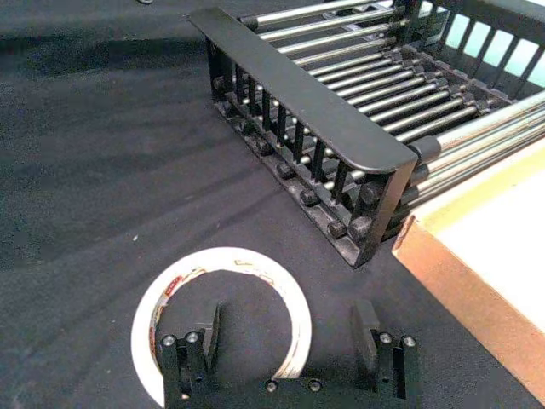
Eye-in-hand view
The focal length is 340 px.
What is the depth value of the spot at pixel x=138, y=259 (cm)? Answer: Roughly 21.3 centimetres.
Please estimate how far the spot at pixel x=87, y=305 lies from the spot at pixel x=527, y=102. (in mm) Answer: ~285 millimetres
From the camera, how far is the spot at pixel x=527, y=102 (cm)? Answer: Close to 19.8 centimetres.
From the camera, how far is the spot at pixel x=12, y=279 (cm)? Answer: Its depth is about 20.1 centimetres.
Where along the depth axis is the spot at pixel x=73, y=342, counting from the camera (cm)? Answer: Roughly 17.7 centimetres.
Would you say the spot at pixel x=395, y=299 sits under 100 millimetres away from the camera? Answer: No.
